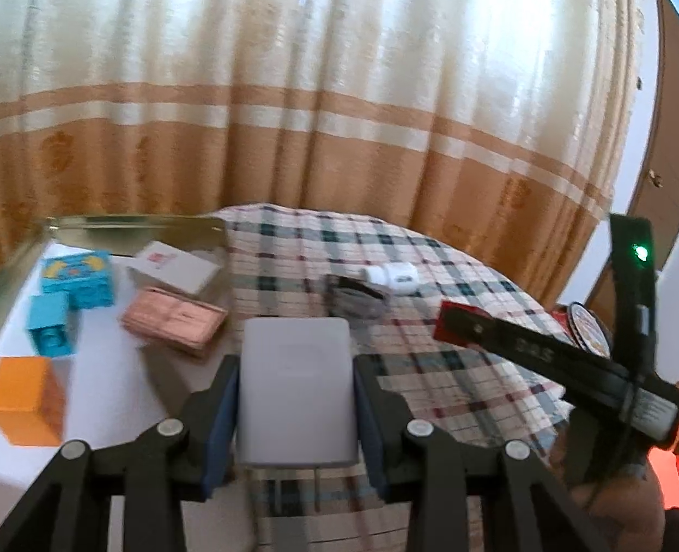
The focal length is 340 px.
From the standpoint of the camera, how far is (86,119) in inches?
16.29

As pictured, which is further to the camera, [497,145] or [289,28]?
[497,145]

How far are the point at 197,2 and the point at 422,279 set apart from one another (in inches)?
21.03

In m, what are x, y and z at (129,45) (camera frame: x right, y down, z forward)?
(-0.278, -0.330, 0.312)

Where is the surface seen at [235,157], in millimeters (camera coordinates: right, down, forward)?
(-162, -189, 489)

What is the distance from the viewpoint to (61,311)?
16.7cm

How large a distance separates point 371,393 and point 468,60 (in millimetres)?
588

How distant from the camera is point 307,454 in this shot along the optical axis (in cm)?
8.9

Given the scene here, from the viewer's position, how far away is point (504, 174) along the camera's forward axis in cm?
62.6

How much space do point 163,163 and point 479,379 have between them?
0.56m

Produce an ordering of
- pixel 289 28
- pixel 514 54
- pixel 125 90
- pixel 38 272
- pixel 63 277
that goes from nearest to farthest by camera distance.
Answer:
pixel 63 277, pixel 38 272, pixel 125 90, pixel 289 28, pixel 514 54

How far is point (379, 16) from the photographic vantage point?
39.4cm

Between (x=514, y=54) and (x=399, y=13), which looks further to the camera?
(x=514, y=54)

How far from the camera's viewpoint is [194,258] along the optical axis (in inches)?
10.21

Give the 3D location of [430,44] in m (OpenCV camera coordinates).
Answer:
(0.149, -0.344, 0.401)

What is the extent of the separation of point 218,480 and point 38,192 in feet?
1.99

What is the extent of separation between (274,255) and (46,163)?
44.5 centimetres

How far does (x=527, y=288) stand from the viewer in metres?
0.75

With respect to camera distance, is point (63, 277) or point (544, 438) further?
point (544, 438)

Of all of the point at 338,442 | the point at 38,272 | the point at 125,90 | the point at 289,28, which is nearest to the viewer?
the point at 338,442

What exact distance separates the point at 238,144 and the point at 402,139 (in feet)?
0.85

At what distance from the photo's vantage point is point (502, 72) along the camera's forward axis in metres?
0.52

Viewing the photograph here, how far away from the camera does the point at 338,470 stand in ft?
0.59
